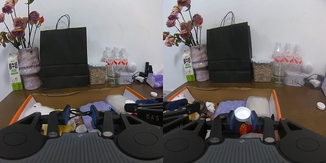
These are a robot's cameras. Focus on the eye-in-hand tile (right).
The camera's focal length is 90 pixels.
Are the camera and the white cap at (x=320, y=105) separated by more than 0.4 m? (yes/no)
No
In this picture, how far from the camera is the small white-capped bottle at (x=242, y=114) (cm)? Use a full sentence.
Looking through the camera, the small white-capped bottle at (x=242, y=114) is about 13.4 cm away.
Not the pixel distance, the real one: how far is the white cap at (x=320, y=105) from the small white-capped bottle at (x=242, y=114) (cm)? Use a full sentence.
The distance of the white cap at (x=320, y=105) from the small white-capped bottle at (x=242, y=114) is about 32.2 cm.
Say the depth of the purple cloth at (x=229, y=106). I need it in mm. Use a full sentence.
Measured from the camera, the purple cloth at (x=229, y=106) is 270 mm away.
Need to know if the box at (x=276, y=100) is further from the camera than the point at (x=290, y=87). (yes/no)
No
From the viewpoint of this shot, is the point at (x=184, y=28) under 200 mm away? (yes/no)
No
